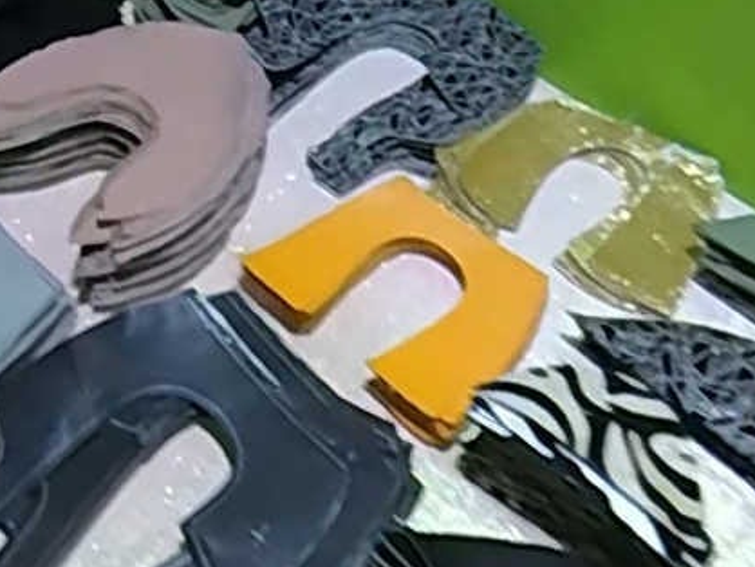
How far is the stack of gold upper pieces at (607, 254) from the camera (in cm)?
69.1
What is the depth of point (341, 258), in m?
0.620
